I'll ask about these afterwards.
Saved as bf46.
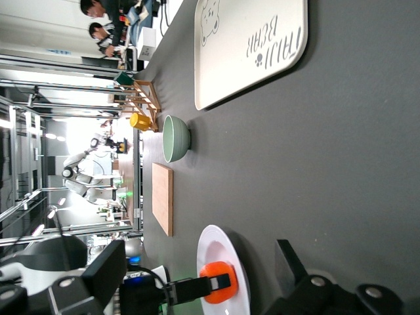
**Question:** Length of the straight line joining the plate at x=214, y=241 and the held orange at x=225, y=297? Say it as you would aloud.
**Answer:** Ten centimetres

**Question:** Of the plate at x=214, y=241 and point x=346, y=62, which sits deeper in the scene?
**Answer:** The plate at x=214, y=241

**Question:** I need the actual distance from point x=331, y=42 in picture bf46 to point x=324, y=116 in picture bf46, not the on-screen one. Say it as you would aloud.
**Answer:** Eight centimetres

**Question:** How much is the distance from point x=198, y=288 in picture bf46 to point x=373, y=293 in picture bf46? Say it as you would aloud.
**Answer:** Thirty-six centimetres

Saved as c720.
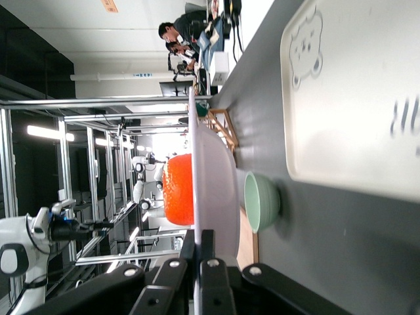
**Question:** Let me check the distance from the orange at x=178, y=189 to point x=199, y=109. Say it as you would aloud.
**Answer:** One hundred one centimetres

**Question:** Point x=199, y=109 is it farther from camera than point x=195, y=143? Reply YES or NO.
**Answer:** YES

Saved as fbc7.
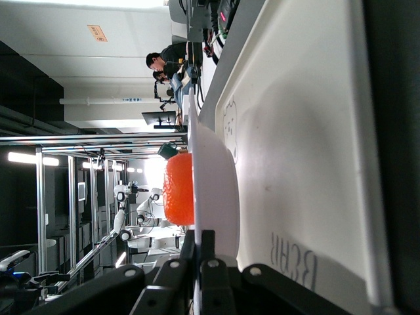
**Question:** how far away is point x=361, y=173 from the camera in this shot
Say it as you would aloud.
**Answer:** Eleven centimetres

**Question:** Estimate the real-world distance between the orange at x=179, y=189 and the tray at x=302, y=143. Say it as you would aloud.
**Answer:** Nine centimetres

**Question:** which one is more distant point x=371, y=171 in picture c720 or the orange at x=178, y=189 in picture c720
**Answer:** Point x=371, y=171 in picture c720

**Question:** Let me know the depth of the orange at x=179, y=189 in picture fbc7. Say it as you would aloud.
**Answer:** Nineteen centimetres

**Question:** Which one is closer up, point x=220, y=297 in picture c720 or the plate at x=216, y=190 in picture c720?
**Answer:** Point x=220, y=297 in picture c720

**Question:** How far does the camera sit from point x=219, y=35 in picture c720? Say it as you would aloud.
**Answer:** One hundred sixteen centimetres

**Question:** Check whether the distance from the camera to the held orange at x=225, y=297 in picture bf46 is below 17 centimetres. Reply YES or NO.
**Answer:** NO

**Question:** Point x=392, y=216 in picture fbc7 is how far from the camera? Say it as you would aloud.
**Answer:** Ten centimetres

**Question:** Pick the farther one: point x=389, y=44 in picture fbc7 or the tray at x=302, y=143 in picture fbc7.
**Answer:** The tray at x=302, y=143 in picture fbc7

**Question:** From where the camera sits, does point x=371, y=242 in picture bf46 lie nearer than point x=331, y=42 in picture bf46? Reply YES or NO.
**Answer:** YES

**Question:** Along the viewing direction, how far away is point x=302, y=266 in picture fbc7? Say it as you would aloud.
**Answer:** Seventeen centimetres

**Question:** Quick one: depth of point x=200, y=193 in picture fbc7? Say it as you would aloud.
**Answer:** Fifteen centimetres

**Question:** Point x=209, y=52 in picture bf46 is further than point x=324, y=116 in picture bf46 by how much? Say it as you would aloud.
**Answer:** Twenty-nine centimetres

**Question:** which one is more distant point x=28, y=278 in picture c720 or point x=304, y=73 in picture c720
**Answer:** Point x=28, y=278 in picture c720

